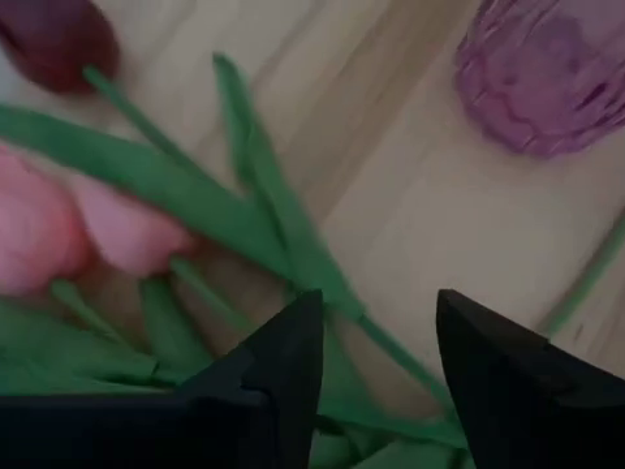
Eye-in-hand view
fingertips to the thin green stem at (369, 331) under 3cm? no
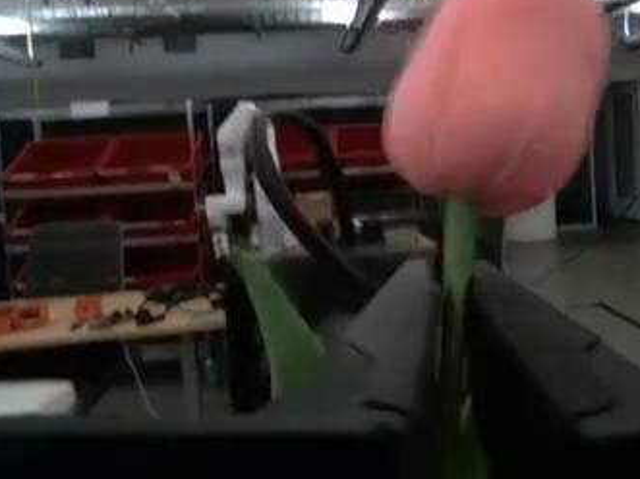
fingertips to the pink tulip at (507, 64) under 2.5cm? no
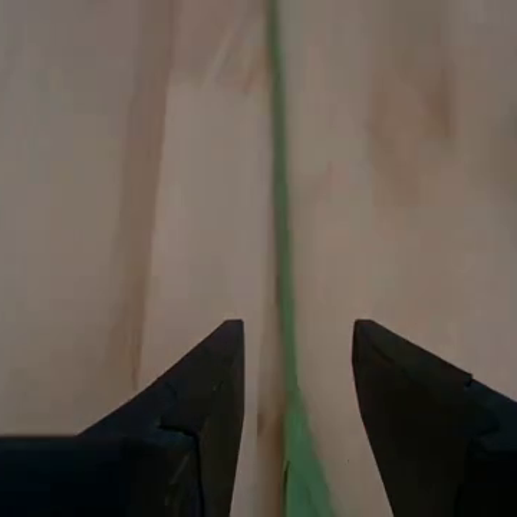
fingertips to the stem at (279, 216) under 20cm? yes
